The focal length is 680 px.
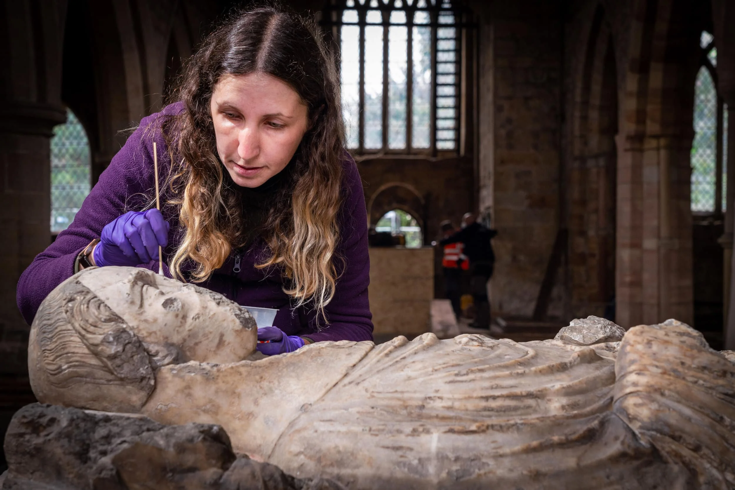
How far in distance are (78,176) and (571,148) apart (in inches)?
384

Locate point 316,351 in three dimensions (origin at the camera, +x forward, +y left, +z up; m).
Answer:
(1.71, 0.13, -0.27)

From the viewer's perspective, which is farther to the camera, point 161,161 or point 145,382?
point 161,161

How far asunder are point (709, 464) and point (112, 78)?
23.4ft

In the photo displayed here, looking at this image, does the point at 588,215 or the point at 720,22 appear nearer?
the point at 720,22

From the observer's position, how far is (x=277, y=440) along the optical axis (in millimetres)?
1497

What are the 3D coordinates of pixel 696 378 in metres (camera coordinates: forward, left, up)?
(1.55, -0.75, -0.31)

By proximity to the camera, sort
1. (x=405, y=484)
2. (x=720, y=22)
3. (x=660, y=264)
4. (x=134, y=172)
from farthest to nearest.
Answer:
(x=660, y=264), (x=720, y=22), (x=134, y=172), (x=405, y=484)

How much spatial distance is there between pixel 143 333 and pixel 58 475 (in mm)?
339

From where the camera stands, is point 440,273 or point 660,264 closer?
point 660,264

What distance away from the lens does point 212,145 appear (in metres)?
2.08

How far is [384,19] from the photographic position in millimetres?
17781

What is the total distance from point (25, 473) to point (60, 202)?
13.7m

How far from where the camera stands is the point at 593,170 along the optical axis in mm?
11172

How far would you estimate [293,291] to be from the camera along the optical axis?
2078 millimetres

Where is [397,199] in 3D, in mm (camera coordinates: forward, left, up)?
(17562, -782, 1175)

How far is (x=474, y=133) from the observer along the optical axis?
1686 centimetres

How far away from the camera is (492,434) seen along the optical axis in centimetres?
142

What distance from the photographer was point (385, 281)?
786 centimetres

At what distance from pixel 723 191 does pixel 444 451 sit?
42.4 ft

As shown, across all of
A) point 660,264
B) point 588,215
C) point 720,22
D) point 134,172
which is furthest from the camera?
point 588,215

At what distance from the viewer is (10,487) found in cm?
135

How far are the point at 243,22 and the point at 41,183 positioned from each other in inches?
171
